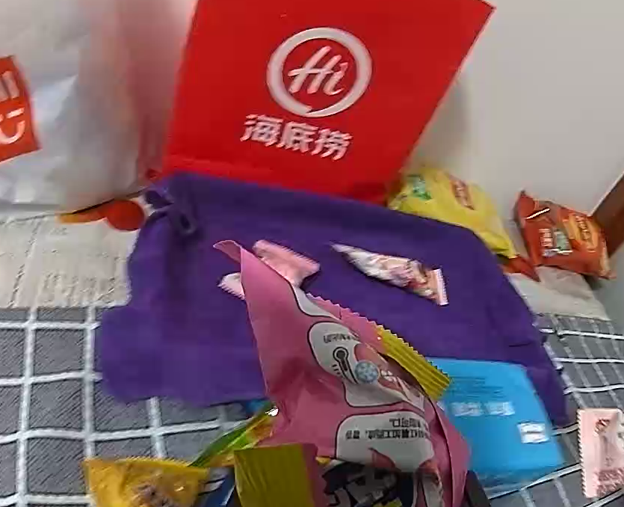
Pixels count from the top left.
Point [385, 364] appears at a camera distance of 102 millimetres.
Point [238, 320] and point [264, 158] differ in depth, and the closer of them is point [238, 320].
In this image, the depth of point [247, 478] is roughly 82 millimetres.
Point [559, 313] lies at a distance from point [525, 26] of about 359 millimetres.
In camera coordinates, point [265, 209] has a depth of 437 millimetres.
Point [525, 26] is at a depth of 464 millimetres.
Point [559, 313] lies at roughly 502 millimetres from the camera.
